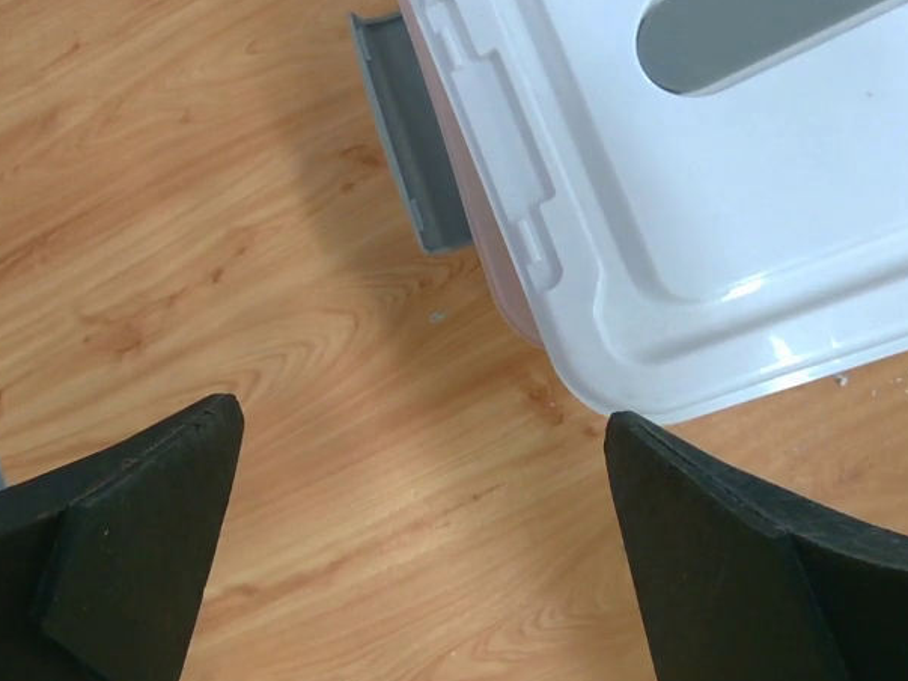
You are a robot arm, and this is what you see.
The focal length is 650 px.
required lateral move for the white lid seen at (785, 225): right
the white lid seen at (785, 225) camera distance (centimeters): 22.1
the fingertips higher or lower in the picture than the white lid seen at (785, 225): lower
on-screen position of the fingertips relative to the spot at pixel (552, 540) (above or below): above
